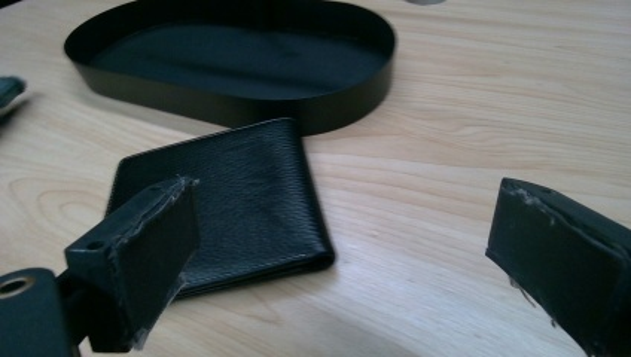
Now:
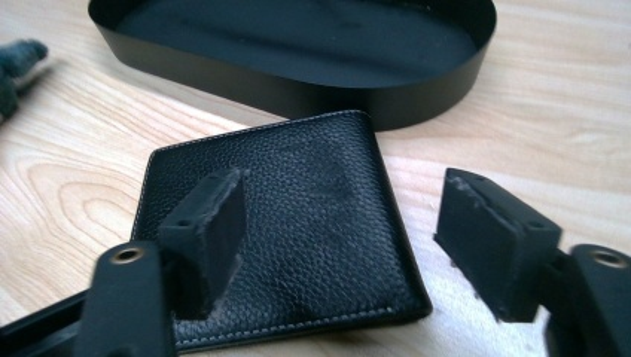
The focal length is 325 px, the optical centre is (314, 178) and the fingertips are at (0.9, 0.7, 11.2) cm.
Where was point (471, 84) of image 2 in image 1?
[384, 95]
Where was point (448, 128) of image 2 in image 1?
[365, 130]
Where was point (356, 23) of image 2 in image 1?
[296, 52]
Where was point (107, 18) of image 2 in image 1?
[82, 55]
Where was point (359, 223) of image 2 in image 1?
[283, 198]
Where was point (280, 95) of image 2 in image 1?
[229, 111]
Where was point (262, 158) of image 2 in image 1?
[211, 157]
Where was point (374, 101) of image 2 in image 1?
[302, 110]
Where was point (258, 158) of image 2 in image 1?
[207, 158]
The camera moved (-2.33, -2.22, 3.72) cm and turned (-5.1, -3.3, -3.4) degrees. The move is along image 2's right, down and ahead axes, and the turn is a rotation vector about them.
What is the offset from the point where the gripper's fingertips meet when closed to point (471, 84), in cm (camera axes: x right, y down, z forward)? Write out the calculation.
Match in image 1: (384, 95)
Lens distortion: small
With the camera's turn undone = (384, 95) rotated by (5.1, 3.3, 3.4) degrees = (412, 67)
Shift in x = 412 − 471 = -59 px
Pixels from centre = 412 − 314 = 98 px
Depth = (focal length × move right − pixels from centre × move ahead) ÷ shift = (325 × (-2.33) − 98 × 3.72) ÷ (-59) = (-757.25 − 364.56) ÷ (-59) = -1121.81 ÷ (-59) = 19.0 cm
Right of the camera = (x − centre x) × depth ÷ focal length = (471 − 314) × 19.0 ÷ 325 = 9.2 cm
Down from the camera = (y − centre y) × depth ÷ focal length = (84 − 178) × 19.0 ÷ 325 = -5.5 cm
Offset = (right, down, depth) − fingertips = (9.2, -5.5, 19.0) − (0.9, 0.7, 11.2) = (8.3, -6.2, 7.8) cm
Would the fingertips close on that exact spot? no
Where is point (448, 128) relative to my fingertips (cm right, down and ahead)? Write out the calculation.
Match in image 1: (365, 130)
Lens distortion: small
With the camera's turn undone = (365, 130) rotated by (5.1, 3.3, 3.4) degrees = (389, 103)
Shift in x = 389 − 448 = -59 px
Pixels from centre = 389 − 314 = 75 px
Depth = (focal length × move right − pixels from centre × move ahead) ÷ shift = (325 × (-2.33) − 75 × 3.72) ÷ (-59) = (-757.25 − 279) ÷ (-59) = -1036.25 ÷ (-59) = 17.6 cm
Right of the camera = (x − centre x) × depth ÷ focal length = (448 − 314) × 17.6 ÷ 325 = 7.3 cm
Down from the camera = (y − centre y) × depth ÷ focal length = (128 − 178) × 17.6 ÷ 325 = -2.7 cm
Offset = (right, down, depth) − fingertips = (7.3, -2.7, 17.6) − (0.9, 0.7, 11.2) = (6.4, -3.4, 6.4) cm
Would the fingertips close on that exact spot? no
